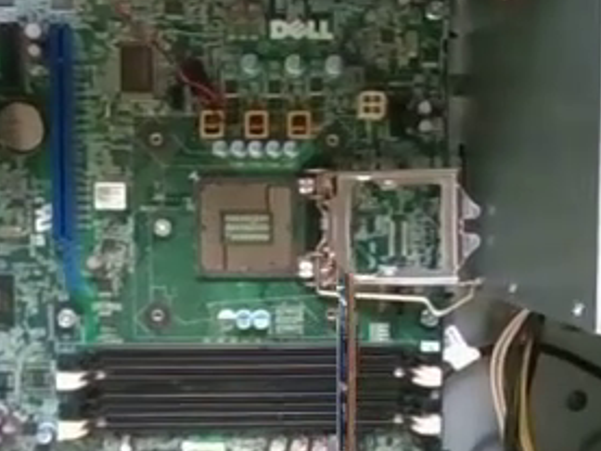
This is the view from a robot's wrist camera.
Prompt: i need the depth for the spot at pixel (539, 202)
(Unit: centimetres) Round it. Leave out the unit.
Response: 28

Prompt: Say the depth of the spot at pixel (573, 248). (Unit: centimetres) Round it. Leave out the unit.
Response: 25

Prompt: If I'm looking through this camera, how far away is the spot at pixel (441, 269) in centimetres? Round it. Leave out the unit.
Response: 35

